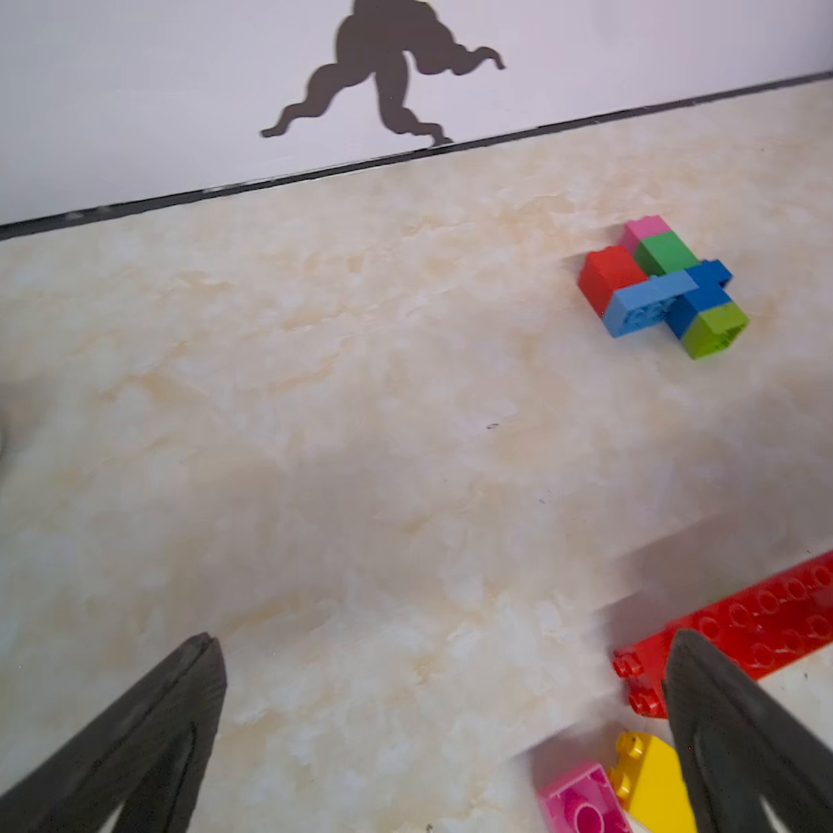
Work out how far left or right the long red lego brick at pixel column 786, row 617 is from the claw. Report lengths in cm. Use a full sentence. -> To be in line with the long red lego brick at pixel column 786, row 617, the fingertips should slide 16.4 cm to the right.
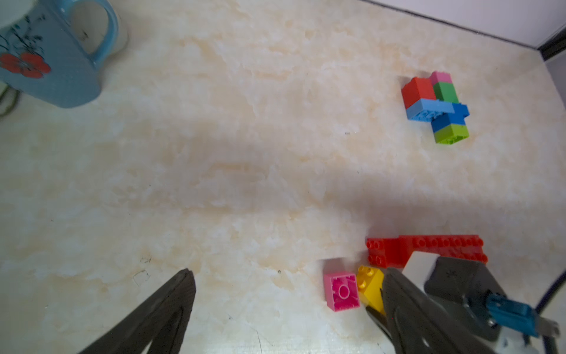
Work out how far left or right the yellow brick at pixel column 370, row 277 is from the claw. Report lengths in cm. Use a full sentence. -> To be in line with the yellow brick at pixel column 370, row 277, the fingertips should slide 9.7 cm to the right.
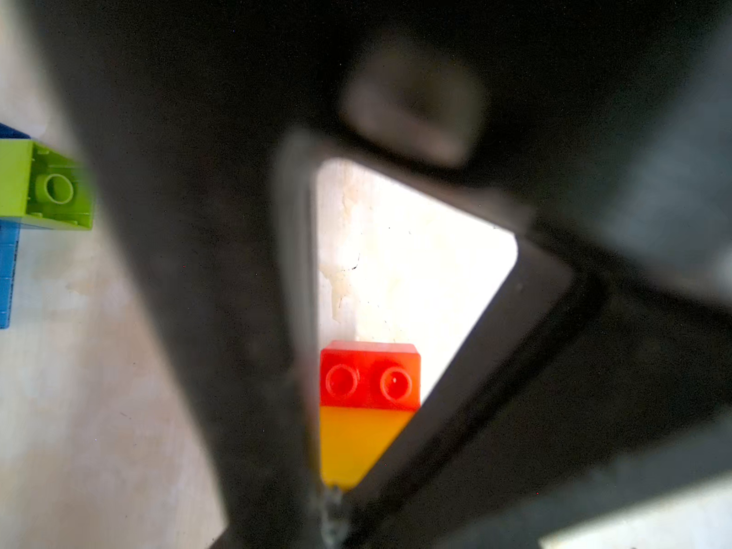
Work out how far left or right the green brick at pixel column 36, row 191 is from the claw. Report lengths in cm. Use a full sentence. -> To be in line with the green brick at pixel column 36, row 191, the fingertips should slide 14.8 cm to the left.
